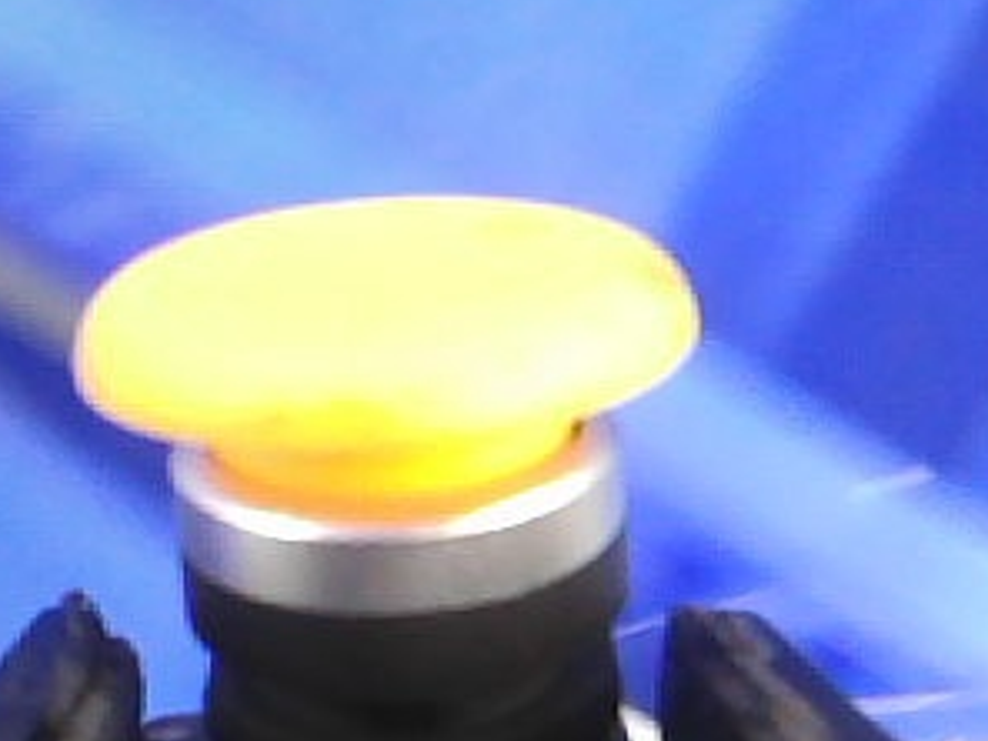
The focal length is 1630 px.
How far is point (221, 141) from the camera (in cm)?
18.2
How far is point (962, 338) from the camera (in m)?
0.357
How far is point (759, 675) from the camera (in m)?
0.094
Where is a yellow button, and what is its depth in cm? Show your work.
Location: (372, 358)
Opposite edges: (75, 357), (685, 357)
Apparent size = 685 - 75 = 610 px
Real size ≈ 3.5 cm
Distance from the camera = focal length × real size / apparent size = 1630 × 3.5 / 610 = 9.4 cm
